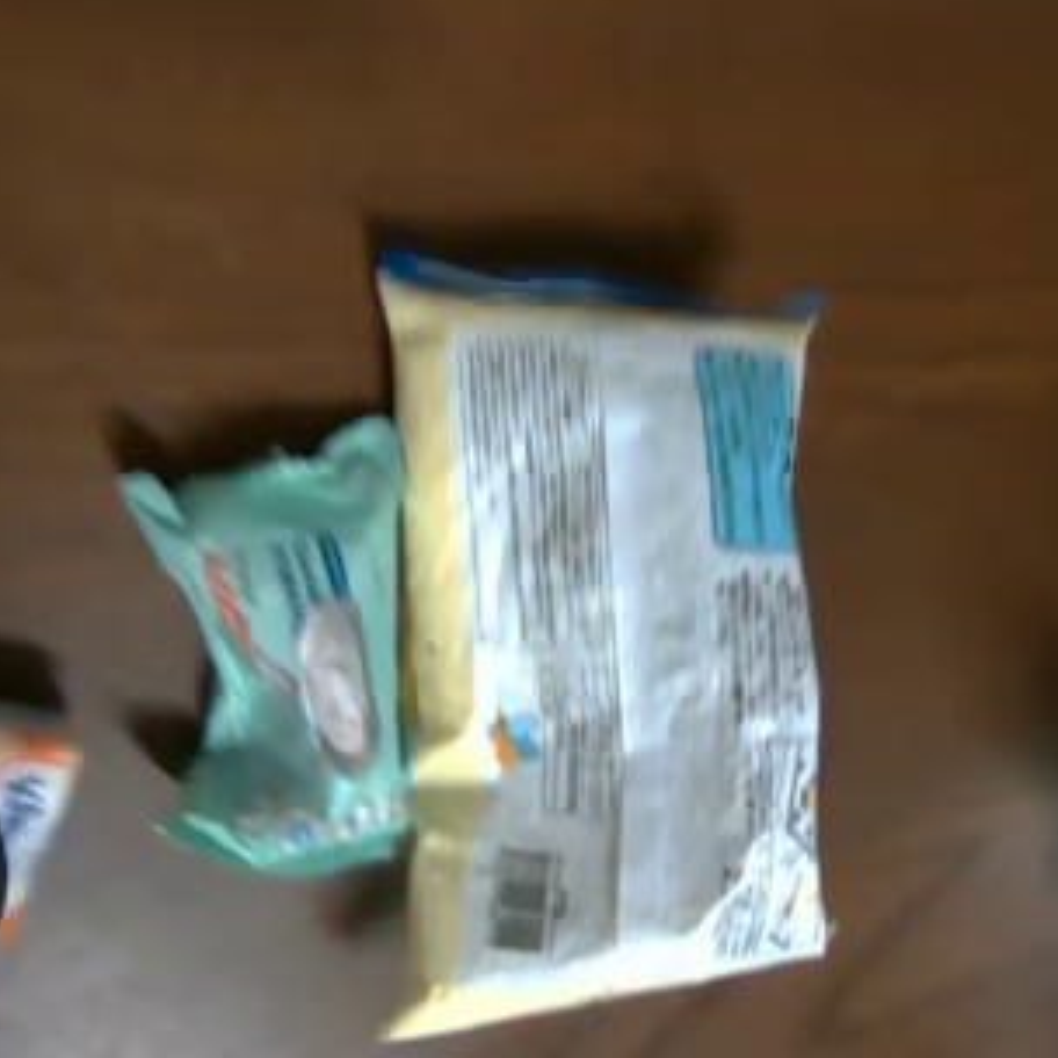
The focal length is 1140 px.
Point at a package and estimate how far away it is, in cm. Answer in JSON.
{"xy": [269, 534], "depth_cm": 28.0}
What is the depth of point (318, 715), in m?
0.281
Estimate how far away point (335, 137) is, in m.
0.318
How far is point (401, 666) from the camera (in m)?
0.317
